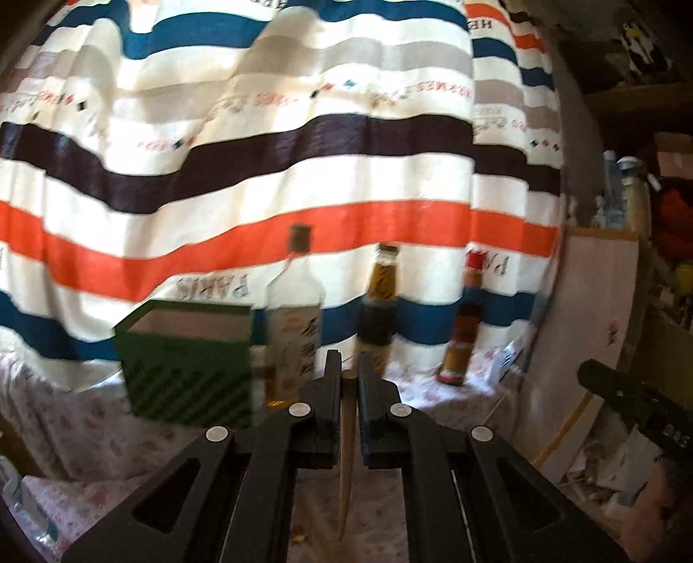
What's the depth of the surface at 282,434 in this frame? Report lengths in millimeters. 69
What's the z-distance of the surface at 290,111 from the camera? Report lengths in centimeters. 31.0
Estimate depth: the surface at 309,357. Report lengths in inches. 13.4
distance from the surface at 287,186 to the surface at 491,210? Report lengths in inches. 13.7
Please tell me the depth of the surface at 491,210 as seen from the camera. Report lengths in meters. 0.410
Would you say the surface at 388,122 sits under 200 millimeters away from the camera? No.
